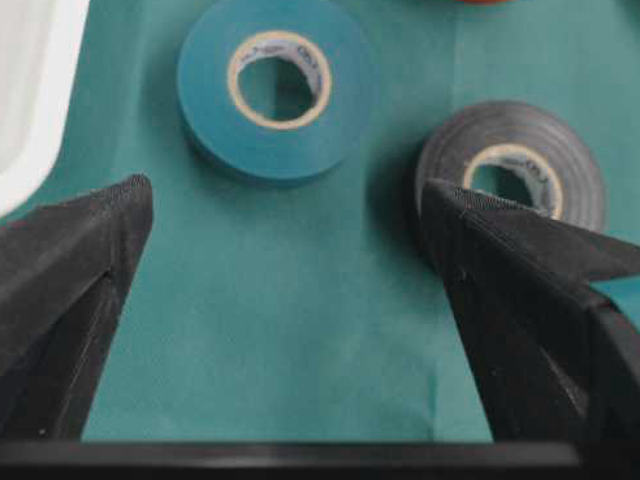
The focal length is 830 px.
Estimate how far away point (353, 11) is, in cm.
32.1
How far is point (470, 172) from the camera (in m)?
0.291
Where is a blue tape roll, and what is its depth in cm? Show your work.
Pixel: (284, 24)
Endpoints: (178, 85), (373, 85)
Span in pixels = 373 - 178 = 195 px
Real span: about 6.9 cm
Distance = focal length * real span / span in pixels = 830 * 6.9 / 195 = 29.4 cm
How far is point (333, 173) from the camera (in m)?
0.303
